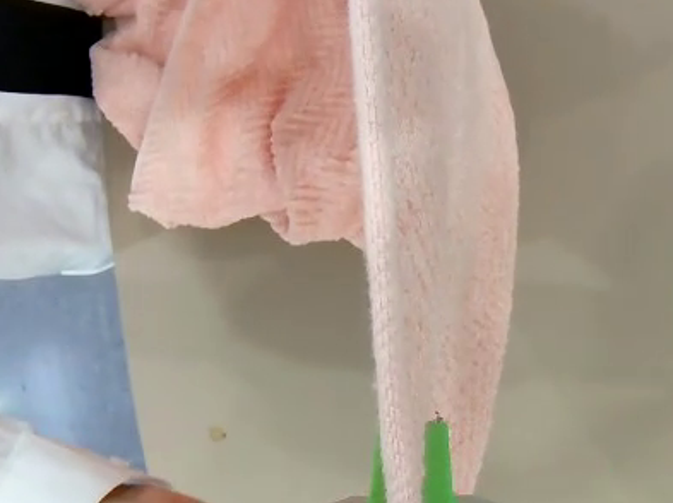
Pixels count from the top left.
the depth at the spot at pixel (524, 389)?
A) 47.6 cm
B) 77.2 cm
A)
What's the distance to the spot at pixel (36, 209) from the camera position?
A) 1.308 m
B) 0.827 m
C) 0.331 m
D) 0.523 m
D)
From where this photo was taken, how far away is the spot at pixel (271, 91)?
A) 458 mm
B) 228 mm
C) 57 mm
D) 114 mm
A)
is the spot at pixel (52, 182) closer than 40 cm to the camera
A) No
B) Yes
A)
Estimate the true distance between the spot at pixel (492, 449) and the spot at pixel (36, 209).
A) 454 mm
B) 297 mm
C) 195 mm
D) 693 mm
A)
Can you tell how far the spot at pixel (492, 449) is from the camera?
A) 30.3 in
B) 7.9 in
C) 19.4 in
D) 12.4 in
C)
